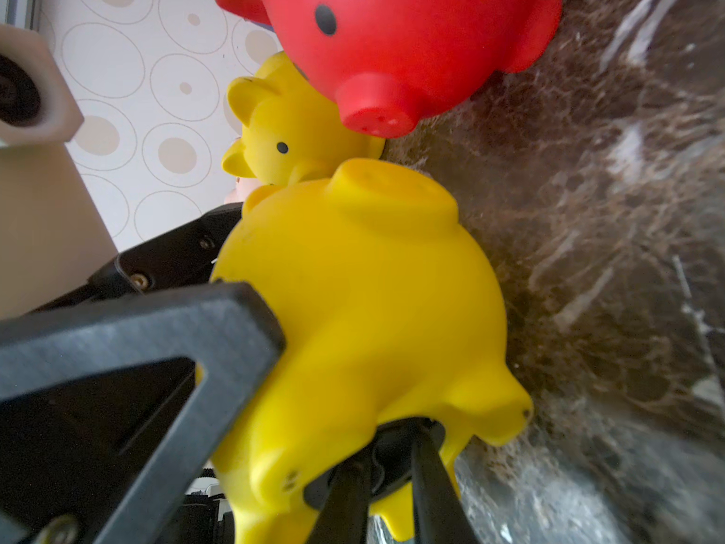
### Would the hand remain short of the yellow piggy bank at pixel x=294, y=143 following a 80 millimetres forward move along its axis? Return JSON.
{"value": true}

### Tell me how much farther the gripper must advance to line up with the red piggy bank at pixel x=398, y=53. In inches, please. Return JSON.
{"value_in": 2.1}

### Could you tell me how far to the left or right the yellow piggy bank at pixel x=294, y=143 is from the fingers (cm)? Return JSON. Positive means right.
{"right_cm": -6.6}

